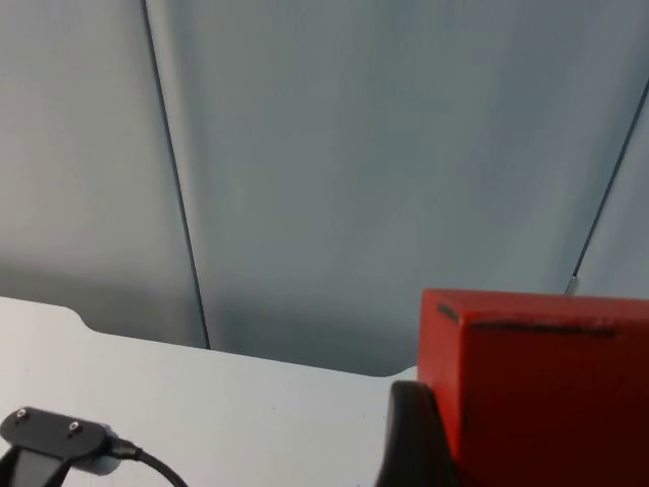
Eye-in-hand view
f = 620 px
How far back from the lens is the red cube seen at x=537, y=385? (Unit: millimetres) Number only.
91
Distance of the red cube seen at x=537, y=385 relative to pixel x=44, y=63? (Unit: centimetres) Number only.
61.3
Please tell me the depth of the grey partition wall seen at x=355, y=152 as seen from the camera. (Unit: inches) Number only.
22.7
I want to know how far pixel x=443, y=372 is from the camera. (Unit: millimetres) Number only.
104
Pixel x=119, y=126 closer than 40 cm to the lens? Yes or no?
no
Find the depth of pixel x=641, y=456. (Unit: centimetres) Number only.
9.2
